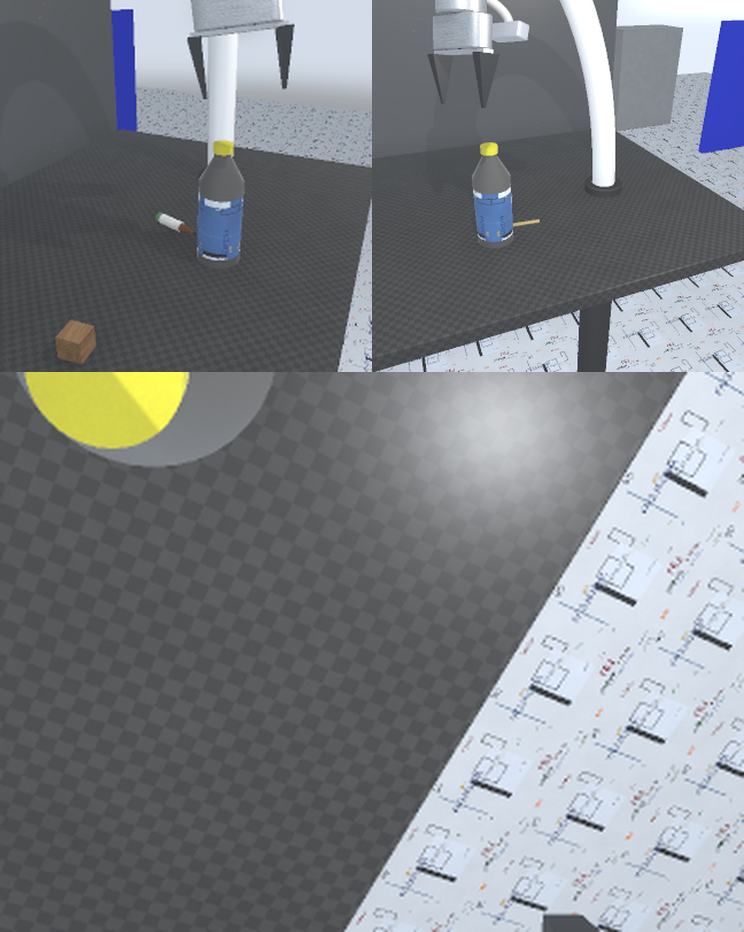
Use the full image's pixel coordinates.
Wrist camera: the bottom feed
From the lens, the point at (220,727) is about seventeen inches away.
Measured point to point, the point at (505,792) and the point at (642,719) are eleven inches apart.
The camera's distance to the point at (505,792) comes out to sixty inches.
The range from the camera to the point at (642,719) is fifty-nine inches.
